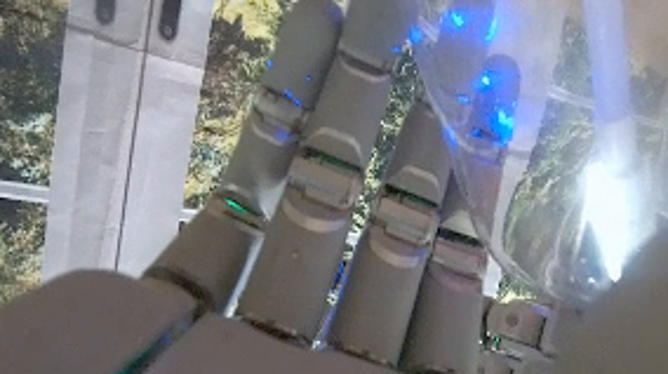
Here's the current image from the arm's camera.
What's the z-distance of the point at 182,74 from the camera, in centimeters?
47.5 cm.
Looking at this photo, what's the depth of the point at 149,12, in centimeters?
Somewhere near 45.7 cm.
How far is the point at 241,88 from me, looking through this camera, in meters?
Its depth is about 0.496 m.
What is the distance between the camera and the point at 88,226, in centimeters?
I'd say 47.5 cm.
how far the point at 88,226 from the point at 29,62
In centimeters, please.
It's about 12.7 cm.
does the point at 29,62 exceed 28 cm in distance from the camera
yes
